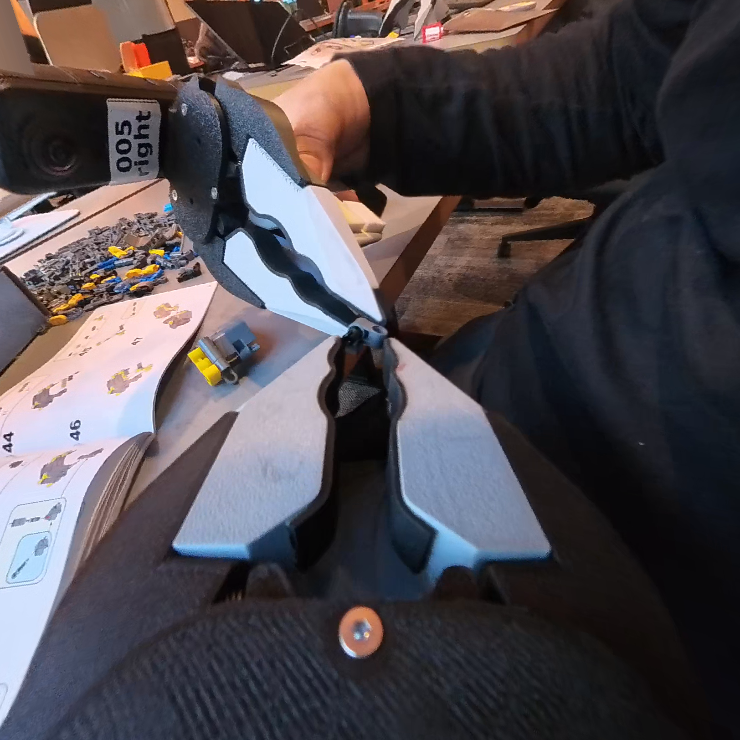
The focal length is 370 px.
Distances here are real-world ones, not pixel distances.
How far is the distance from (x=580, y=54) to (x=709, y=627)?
12.48 inches

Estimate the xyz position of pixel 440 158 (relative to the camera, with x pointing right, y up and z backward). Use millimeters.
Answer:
(50, 150, -265)

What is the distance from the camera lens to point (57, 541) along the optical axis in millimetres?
156

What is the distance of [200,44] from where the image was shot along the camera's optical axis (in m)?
3.848

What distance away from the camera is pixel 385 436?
18.8 centimetres

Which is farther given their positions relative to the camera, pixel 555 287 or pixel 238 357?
pixel 238 357

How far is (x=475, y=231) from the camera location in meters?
1.687

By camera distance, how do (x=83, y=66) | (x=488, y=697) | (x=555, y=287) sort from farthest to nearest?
1. (x=83, y=66)
2. (x=555, y=287)
3. (x=488, y=697)

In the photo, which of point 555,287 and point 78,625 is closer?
point 78,625

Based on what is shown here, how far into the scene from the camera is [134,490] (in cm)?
19.2

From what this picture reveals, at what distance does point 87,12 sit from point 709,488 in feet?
8.204

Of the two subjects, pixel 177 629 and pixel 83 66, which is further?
pixel 83 66

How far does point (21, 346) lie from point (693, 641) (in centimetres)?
46.4

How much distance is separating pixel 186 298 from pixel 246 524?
319 millimetres

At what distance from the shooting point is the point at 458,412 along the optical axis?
0.095 meters

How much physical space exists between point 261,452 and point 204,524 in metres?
0.019

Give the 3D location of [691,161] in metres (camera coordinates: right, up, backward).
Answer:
(0.119, 0.077, -0.139)

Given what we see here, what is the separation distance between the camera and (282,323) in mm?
277

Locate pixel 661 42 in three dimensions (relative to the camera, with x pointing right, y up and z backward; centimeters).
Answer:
(16.7, 18.9, -21.7)

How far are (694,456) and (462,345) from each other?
0.496 ft

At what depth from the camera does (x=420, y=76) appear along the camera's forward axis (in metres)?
0.240

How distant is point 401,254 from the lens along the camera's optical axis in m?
0.320

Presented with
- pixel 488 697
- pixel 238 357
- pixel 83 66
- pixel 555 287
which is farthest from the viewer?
pixel 83 66
